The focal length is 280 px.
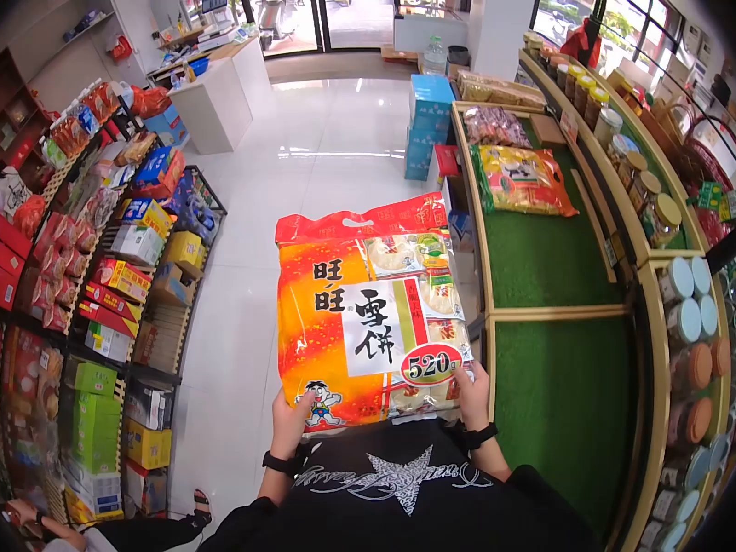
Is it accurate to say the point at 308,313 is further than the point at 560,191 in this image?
No

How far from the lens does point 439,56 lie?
2.04 meters

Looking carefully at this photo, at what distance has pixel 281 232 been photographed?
1.792 feet

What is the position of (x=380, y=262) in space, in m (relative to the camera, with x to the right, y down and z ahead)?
(0.022, -0.023, 0.488)

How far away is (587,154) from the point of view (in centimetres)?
62.1

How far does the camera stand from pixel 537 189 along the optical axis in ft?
3.20

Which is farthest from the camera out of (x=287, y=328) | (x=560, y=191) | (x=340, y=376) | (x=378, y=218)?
(x=560, y=191)

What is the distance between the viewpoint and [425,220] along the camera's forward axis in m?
0.55

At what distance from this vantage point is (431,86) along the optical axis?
143.0 centimetres

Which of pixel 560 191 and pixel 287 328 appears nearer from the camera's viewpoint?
pixel 287 328

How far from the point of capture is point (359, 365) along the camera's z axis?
40.5 centimetres

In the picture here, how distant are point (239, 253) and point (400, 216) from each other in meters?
1.39

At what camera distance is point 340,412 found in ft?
1.30

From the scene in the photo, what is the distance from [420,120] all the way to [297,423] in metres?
1.61

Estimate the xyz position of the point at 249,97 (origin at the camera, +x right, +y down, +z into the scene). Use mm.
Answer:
(-1094, -1679, 2092)

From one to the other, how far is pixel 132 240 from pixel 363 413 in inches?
53.85

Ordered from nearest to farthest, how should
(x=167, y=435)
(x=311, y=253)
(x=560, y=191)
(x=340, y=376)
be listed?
(x=340, y=376)
(x=311, y=253)
(x=560, y=191)
(x=167, y=435)

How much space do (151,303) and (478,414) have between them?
1985 mm

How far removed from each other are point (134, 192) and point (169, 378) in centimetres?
107.5

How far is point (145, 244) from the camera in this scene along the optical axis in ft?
3.45

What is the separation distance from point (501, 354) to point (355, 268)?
23.50 inches

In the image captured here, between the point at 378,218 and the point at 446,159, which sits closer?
the point at 378,218

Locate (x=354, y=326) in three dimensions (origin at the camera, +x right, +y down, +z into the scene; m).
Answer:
(-0.021, 0.078, 0.431)
